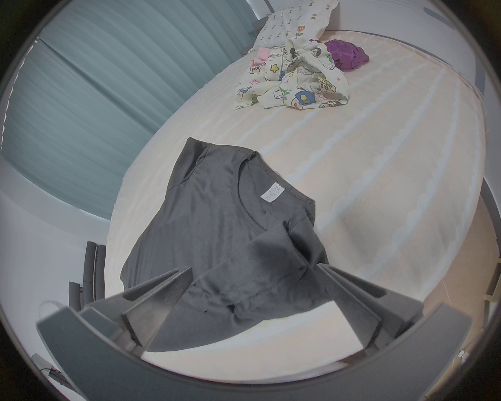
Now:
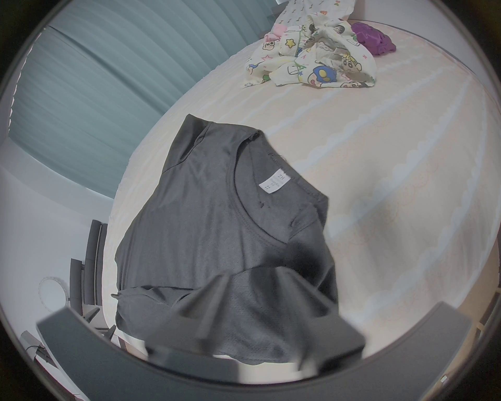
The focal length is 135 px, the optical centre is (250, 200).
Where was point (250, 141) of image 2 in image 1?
[248, 161]
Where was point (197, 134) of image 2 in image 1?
[198, 154]
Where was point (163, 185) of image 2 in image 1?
[169, 202]
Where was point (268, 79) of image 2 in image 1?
[257, 102]
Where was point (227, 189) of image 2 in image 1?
[234, 202]
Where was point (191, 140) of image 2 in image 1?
[193, 160]
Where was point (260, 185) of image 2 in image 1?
[261, 196]
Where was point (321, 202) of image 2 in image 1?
[310, 205]
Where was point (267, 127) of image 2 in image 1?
[261, 147]
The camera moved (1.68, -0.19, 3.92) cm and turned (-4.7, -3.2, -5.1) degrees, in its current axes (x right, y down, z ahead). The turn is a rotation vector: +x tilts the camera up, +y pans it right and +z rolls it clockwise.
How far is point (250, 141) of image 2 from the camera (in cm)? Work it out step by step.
In image 1: (248, 161)
Lens distortion: small
Without the rotation = (248, 161) rotated by (4.7, 3.2, 5.1) degrees = (260, 149)
Disparity in x = 260 − 250 = 10 px
Pixels from centre = 260 − 250 = 10 px
Depth = (focal length × move right − pixels from centre × move ahead) ÷ disparity = (135 × 1.68 − 10 × 3.92) ÷ 10 = (226.8 − 39.2) ÷ 10 = 187.6 ÷ 10 = 18.8 cm
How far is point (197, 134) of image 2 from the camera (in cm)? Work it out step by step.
In image 1: (198, 154)
Lens distortion: too large to triangulate
Depth ≈ 26.5 cm
